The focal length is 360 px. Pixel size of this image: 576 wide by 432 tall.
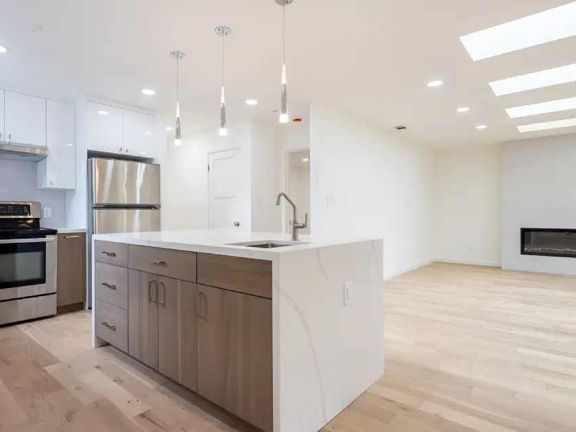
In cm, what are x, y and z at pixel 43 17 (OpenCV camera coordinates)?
(-161, -131, 224)

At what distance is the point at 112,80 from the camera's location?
338 centimetres

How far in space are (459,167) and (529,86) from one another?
3.79m

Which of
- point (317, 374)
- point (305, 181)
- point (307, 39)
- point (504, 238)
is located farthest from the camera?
point (305, 181)

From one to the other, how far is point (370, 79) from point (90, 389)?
11.3ft

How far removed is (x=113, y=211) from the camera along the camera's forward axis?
12.6ft

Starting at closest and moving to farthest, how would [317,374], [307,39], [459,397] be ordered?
[317,374] < [459,397] < [307,39]

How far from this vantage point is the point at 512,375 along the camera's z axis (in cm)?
245

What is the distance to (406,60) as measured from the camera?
322 centimetres

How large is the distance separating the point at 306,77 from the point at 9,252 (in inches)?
127

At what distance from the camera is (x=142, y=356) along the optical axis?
2.19 m

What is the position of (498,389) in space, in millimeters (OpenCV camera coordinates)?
(1207, 1010, 2239)

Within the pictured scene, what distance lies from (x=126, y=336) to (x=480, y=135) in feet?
20.8

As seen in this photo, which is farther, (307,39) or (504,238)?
(504,238)

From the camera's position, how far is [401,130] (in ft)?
19.8

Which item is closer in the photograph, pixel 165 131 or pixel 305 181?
pixel 165 131

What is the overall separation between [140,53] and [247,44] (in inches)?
35.1

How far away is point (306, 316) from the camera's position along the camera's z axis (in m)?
1.64

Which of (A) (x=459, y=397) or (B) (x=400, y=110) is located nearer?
(A) (x=459, y=397)

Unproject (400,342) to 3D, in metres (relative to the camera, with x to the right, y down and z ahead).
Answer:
(0.88, 1.00, 2.98)

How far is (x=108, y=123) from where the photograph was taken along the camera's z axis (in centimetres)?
393

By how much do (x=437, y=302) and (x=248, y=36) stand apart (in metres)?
3.48

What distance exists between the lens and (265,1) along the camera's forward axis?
2203mm
